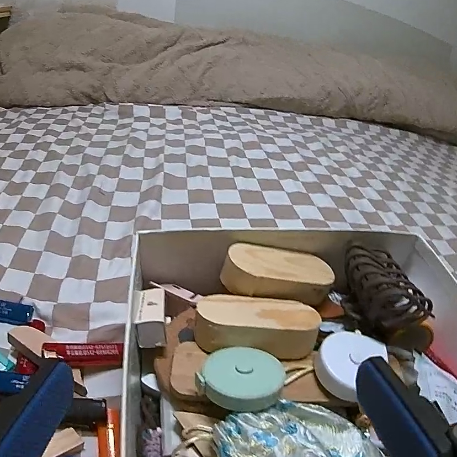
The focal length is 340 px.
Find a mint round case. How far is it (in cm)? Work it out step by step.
Pixel: (243, 380)
Opposite edges: (201, 366), (281, 392)
Apparent size = sqrt((281 - 201)**2 + (392 - 366)**2) = 84 px
Physical size ~ 4.8 cm
Depth = focal length * physical size / apparent size = 340 * 4.8 / 84 = 19.4 cm
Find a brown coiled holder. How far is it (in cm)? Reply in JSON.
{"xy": [384, 291], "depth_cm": 21.8}
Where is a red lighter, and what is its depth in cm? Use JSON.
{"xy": [83, 353], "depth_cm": 26.9}
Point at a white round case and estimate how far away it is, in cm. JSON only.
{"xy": [348, 363], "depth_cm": 20.3}
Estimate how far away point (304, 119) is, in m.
0.852
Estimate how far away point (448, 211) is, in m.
0.568
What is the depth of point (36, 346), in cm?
26.6
